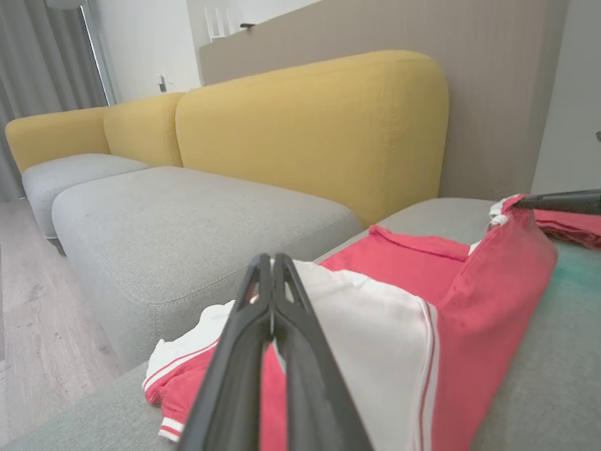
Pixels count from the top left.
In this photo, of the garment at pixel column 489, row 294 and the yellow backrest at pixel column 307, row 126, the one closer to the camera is the garment.
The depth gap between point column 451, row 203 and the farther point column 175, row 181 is 34.5 cm.
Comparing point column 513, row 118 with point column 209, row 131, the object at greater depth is point column 209, row 131.
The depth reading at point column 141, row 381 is 27.0 cm.
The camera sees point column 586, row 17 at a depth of 83.9 cm.
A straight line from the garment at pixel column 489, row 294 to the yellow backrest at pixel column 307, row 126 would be 67.6 cm long.
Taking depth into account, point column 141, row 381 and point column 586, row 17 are 127.1 cm apart.
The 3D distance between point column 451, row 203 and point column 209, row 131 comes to 92.9 cm.
